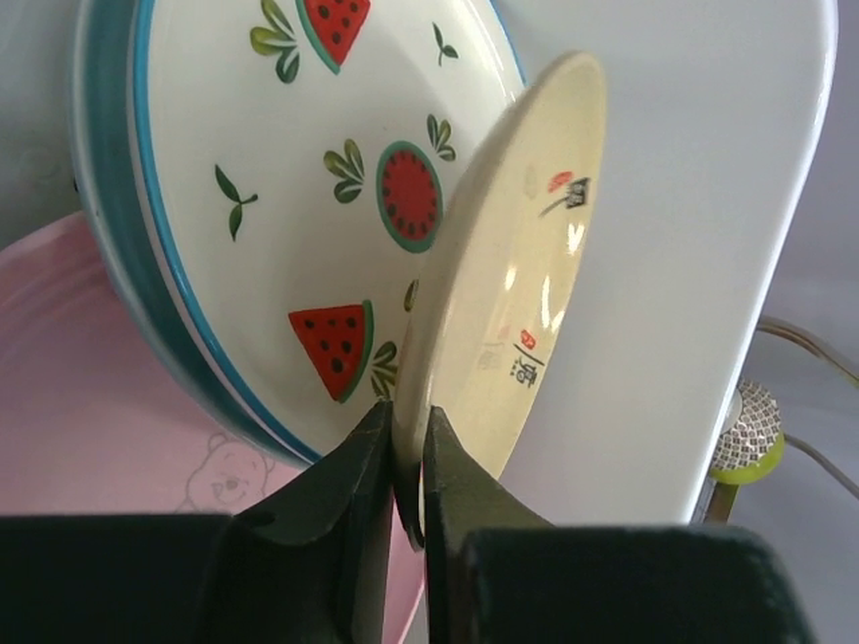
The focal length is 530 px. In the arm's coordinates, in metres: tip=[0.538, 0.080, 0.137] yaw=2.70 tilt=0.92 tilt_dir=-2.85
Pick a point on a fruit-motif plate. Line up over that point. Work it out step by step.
Fruit-motif plate: pixel (269, 188)
Spot straight below the gripper: (349, 385)
Error right in the picture ≈ -0.017 m
Error up in the picture ≈ 0.060 m
Picture right, in the arm's axes = (cos(yaw), sin(yaw)) = (cos(2.70), sin(2.70)) = (-0.904, 0.427)
Picture up, in the arm's axes = (-sin(yaw), cos(yaw)) = (-0.427, -0.904)
Move = error right · picture right + error up · picture up = -0.017 · (-0.904, 0.427) + 0.060 · (-0.427, -0.904) = (-0.010, -0.061) m
Goal = tip + move = (0.538, 0.080) + (-0.010, -0.061) = (0.528, 0.019) m
Distance to move = √((-0.010)² + (-0.061)²) = 0.062 m
Lined up before moving (within 0.02 m)? 0.062 ≥ 0.02, so no
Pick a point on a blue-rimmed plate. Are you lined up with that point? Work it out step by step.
Blue-rimmed plate: pixel (114, 269)
Spot straight below the gripper: (349, 385)
Error right in the picture ≈ -0.061 m
Error up in the picture ≈ 0.044 m
Picture right, in the arm's axes = (cos(yaw), sin(yaw)) = (cos(2.70), sin(2.70)) = (-0.904, 0.427)
Picture up, in the arm's axes = (-sin(yaw), cos(yaw)) = (-0.427, -0.904)
Move = error right · picture right + error up · picture up = -0.061 · (-0.904, 0.427) + 0.044 · (-0.427, -0.904) = (0.036, -0.066) m
Goal = tip + move = (0.538, 0.080) + (0.036, -0.066) = (0.574, 0.014) m
Distance to move = √(0.036² + (-0.066)²) = 0.075 m
Lined up (within 0.02 m)? 0.075 ≥ 0.02, so no
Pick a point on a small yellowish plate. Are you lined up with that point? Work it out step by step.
Small yellowish plate: pixel (517, 269)
Spot straight below the gripper: (349, 385)
Error right in the picture ≈ 0.071 m
Error up in the picture ≈ 0.030 m
Picture right, in the arm's axes = (cos(yaw), sin(yaw)) = (cos(2.70), sin(2.70)) = (-0.904, 0.427)
Picture up, in the arm's axes = (-sin(yaw), cos(yaw)) = (-0.427, -0.904)
Move = error right · picture right + error up · picture up = 0.071 · (-0.904, 0.427) + 0.030 · (-0.427, -0.904) = (-0.077, 0.003) m
Goal = tip + move = (0.538, 0.080) + (-0.077, 0.003) = (0.461, 0.083) m
Distance to move = √((-0.077)² + 0.003²) = 0.077 m
Lined up (within 0.02 m)? 0.077 ≥ 0.02, so no
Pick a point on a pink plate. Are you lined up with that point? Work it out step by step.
Pink plate: pixel (94, 443)
Spot straight below the gripper: (349, 385)
Error right in the picture ≈ -0.066 m
Error up in the picture ≈ -0.009 m
Picture right, in the arm's axes = (cos(yaw), sin(yaw)) = (cos(2.70), sin(2.70)) = (-0.904, 0.427)
Picture up, in the arm's axes = (-sin(yaw), cos(yaw)) = (-0.427, -0.904)
Move = error right · picture right + error up · picture up = -0.066 · (-0.904, 0.427) + (-0.009) · (-0.427, -0.904) = (0.064, -0.020) m
Goal = tip + move = (0.538, 0.080) + (0.064, -0.020) = (0.602, 0.060) m
Distance to move = √(0.064² + (-0.020)²) = 0.067 m
Lined up (within 0.02 m)? 0.067 ≥ 0.02, so no
